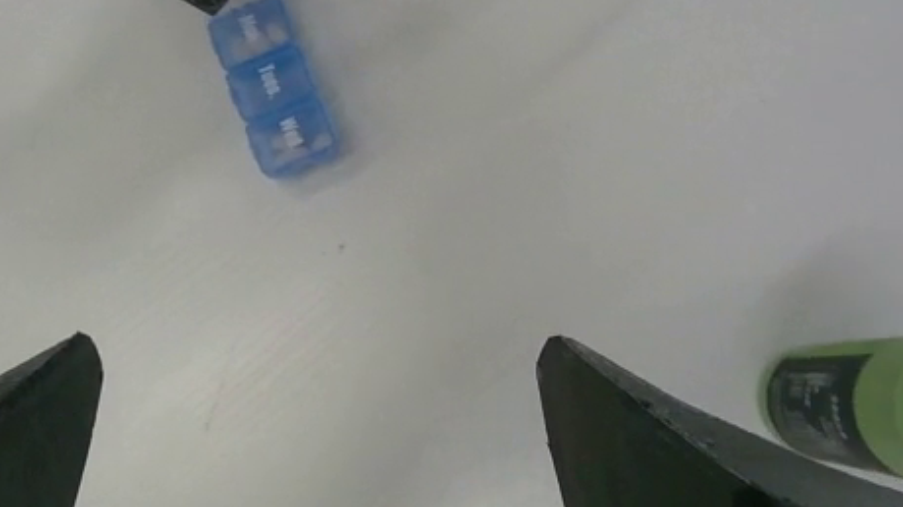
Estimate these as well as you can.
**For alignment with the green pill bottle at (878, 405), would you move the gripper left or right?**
right

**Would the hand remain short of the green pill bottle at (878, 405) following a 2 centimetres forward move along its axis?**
yep

